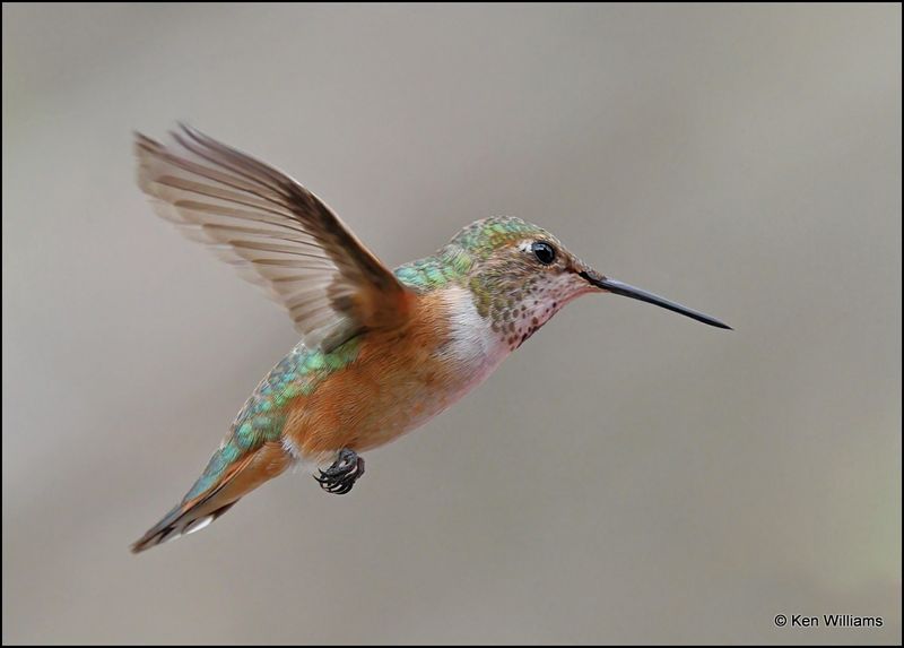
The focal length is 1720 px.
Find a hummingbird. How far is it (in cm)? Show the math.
Location: (349, 319)
Edges: (155, 206), (724, 328)
Size in the image = √((724 − 155)² + (328 − 206)²) = 582 px
Real size ≈ 7.2 cm
Depth = focal length × real size / size in the image = 1720 × 7.2 / 582 = 21.3 cm
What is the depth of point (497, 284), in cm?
21.7
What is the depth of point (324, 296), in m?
0.204
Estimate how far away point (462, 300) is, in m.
0.217
